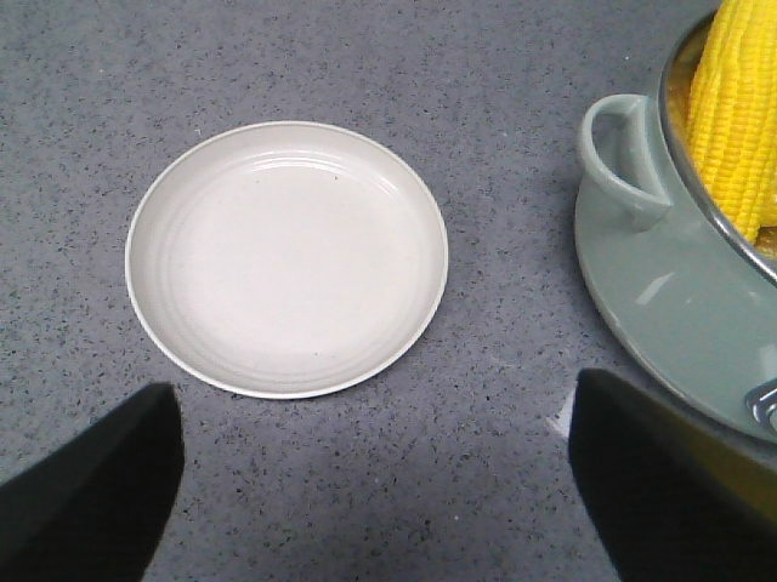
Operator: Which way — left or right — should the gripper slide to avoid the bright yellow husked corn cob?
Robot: Left.
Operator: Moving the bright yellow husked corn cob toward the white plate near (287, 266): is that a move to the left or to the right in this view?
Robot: Left.
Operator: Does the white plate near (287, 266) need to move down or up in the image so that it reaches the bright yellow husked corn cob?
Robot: Up.
